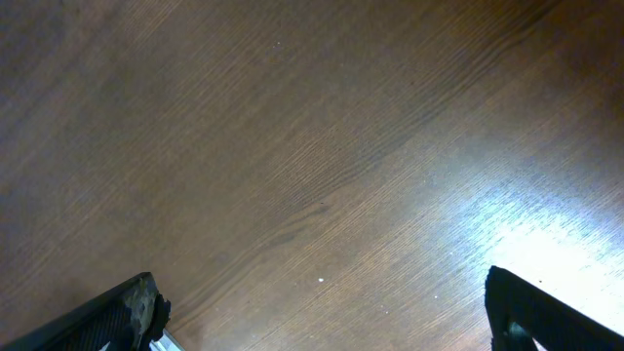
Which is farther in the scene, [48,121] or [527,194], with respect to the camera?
[48,121]

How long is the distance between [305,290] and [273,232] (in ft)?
0.256

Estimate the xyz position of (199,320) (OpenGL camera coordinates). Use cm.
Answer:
(-13.3, -17.7, -38.2)

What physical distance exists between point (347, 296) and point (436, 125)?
0.217 metres

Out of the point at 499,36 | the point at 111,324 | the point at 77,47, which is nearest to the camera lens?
the point at 111,324

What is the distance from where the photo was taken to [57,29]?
13.78 inches

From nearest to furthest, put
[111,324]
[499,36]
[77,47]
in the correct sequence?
[111,324] < [499,36] < [77,47]

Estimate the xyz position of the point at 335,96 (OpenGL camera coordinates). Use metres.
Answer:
(0.029, 0.084, -0.340)

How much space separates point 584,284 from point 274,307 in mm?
350

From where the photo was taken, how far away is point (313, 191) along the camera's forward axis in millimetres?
354

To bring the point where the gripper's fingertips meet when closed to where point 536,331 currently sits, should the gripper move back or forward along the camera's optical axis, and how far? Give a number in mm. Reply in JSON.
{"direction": "back", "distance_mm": 27}

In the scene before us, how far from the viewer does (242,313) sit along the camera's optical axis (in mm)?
378

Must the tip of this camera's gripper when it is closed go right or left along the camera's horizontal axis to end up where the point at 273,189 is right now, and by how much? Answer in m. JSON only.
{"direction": "left", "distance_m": 0.040}

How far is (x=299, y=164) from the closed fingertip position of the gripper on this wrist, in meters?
0.261

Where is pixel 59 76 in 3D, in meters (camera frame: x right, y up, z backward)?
(-0.283, 0.111, -0.356)

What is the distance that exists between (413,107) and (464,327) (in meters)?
0.259

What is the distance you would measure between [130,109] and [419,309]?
402 mm

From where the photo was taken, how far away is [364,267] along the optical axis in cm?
36.1

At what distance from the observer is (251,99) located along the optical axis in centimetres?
34.6

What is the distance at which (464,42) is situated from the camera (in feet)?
1.066

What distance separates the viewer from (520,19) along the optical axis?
31.9 cm

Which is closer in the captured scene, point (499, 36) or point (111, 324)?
point (111, 324)

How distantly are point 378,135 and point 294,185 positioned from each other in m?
0.107

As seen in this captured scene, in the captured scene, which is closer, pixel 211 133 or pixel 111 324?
pixel 111 324

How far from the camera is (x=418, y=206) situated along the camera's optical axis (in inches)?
13.73

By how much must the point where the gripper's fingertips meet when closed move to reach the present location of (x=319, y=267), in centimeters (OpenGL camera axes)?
(1.2, -7.3, -27.0)

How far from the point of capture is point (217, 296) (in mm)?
377
